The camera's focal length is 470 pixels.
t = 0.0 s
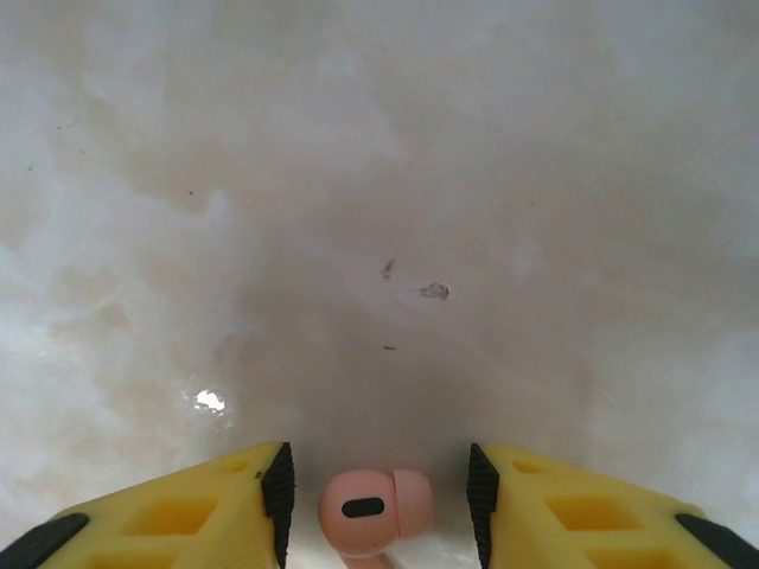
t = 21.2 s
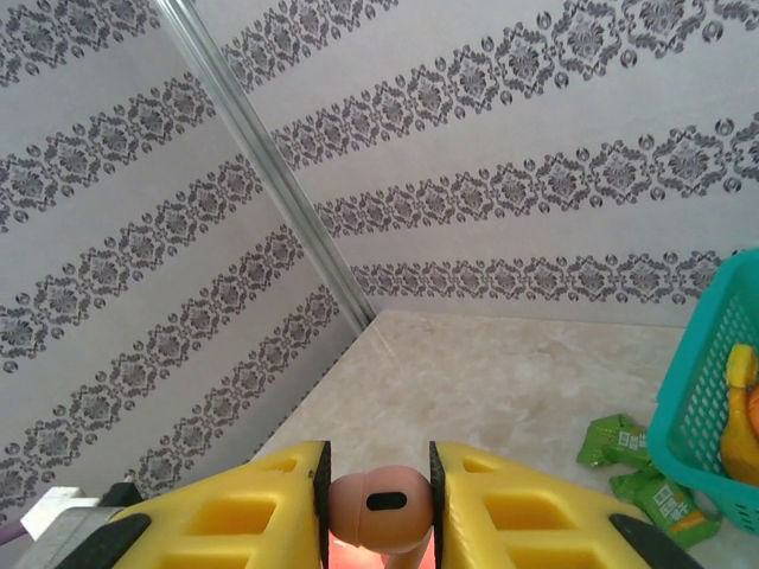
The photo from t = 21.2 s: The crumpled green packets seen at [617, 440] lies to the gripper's right.
